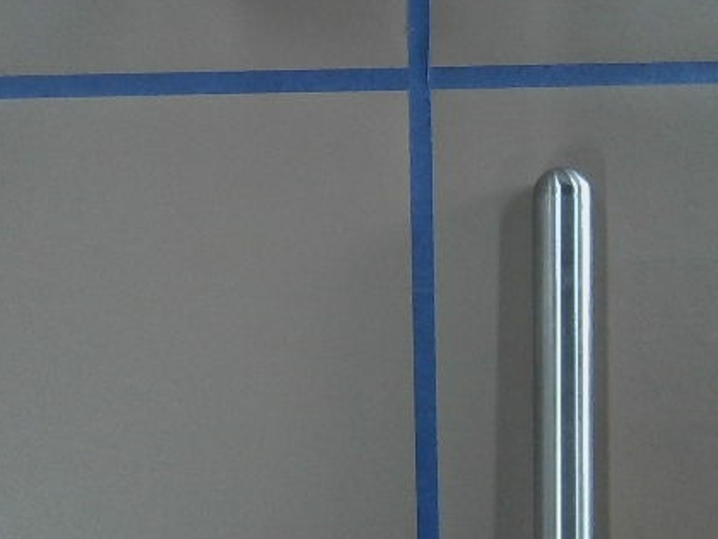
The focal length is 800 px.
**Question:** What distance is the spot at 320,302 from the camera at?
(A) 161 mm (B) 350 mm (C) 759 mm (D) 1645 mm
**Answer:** (B)

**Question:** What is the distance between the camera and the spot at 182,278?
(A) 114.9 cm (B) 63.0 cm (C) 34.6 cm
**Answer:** (C)

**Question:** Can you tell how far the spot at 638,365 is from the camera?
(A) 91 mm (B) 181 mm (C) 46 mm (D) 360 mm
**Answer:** (D)

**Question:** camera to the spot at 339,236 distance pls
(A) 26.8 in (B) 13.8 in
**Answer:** (B)

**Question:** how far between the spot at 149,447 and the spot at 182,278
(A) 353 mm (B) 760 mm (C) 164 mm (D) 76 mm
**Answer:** (D)

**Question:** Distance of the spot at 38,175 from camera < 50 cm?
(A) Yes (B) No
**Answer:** (A)

